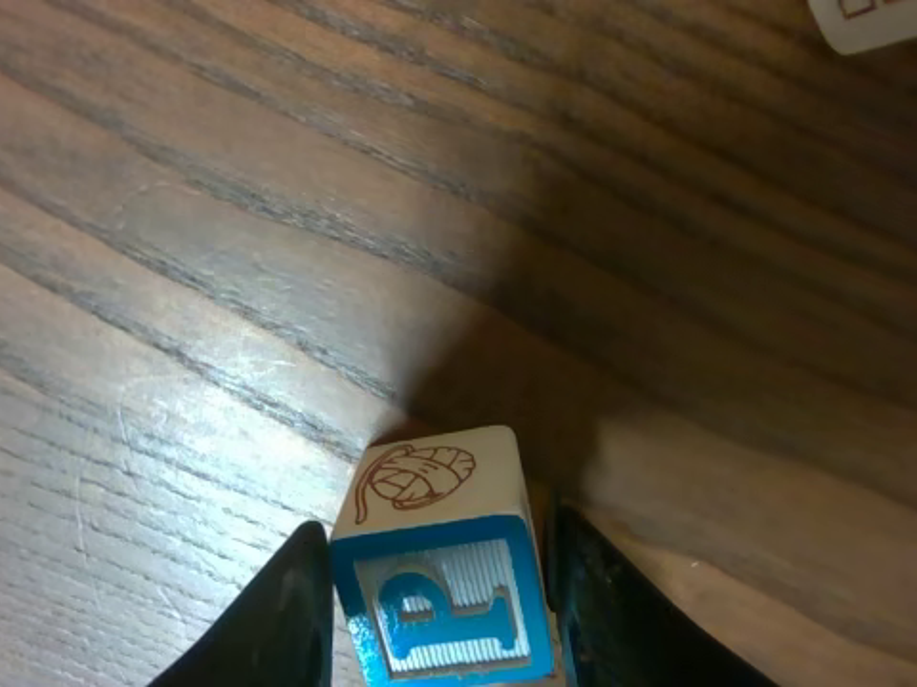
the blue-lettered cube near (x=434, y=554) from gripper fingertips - 1.0 cm
